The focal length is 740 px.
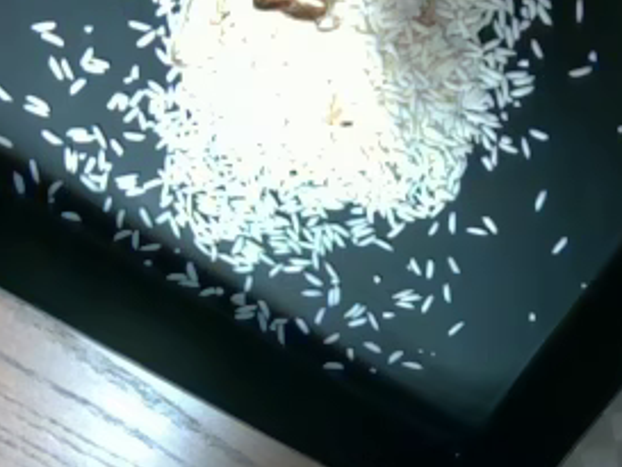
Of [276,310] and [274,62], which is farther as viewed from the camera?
[276,310]

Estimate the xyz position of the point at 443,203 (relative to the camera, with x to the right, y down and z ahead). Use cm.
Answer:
(4.2, -0.9, 22.9)

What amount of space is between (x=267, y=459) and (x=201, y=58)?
0.447 feet

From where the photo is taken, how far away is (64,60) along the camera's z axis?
0.229 meters

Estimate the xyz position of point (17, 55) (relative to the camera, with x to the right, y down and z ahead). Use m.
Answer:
(-0.084, -0.051, 0.230)

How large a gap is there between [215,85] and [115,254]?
0.205ft

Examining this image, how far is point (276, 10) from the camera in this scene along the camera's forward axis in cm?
21.0

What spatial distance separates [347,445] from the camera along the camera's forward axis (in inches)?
8.84

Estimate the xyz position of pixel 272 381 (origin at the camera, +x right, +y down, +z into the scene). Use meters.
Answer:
(-0.012, 0.047, 0.235)

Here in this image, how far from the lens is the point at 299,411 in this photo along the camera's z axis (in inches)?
9.00

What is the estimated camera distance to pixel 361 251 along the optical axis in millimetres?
235

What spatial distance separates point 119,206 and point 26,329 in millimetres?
55

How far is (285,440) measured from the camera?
210 mm

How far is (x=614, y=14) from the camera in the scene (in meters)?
0.211

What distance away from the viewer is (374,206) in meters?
0.231

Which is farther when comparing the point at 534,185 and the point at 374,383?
the point at 374,383

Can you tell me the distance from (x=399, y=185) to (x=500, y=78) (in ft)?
0.143

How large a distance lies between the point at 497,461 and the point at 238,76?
144mm

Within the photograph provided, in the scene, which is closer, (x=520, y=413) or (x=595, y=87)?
(x=595, y=87)

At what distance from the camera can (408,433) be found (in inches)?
9.61

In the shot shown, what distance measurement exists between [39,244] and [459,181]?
0.129m
